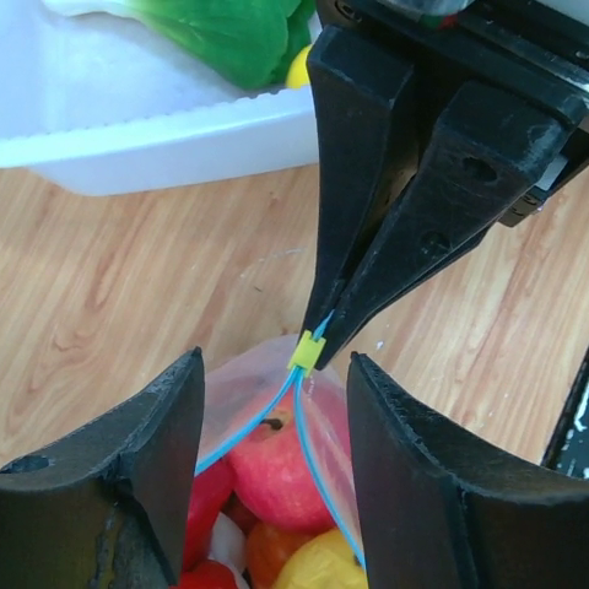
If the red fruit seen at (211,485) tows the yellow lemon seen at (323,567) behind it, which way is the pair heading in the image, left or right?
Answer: left
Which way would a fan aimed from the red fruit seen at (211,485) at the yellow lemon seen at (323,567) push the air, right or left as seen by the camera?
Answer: right
